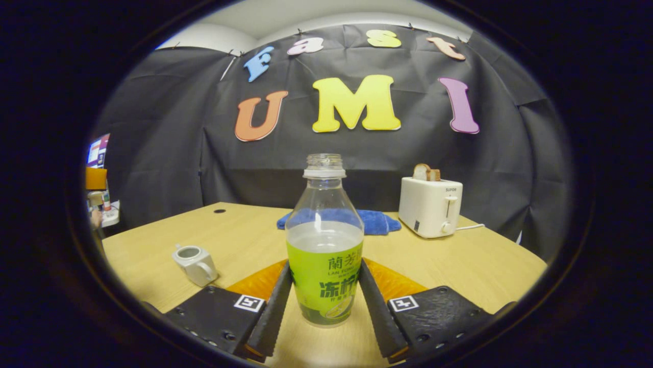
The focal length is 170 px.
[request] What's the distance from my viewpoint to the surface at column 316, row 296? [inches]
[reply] 4in
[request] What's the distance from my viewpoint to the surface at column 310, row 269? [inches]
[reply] 4in
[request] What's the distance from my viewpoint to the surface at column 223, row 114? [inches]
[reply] 33in
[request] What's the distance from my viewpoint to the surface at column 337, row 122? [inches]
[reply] 24in
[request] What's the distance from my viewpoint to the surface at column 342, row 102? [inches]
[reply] 24in
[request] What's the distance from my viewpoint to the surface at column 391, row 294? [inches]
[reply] 3in
